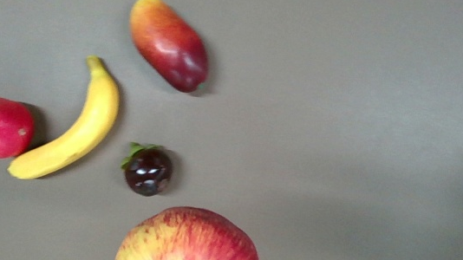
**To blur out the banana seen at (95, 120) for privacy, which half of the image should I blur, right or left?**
left

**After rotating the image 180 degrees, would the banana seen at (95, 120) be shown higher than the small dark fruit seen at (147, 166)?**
no

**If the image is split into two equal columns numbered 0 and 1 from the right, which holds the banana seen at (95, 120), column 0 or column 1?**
column 1

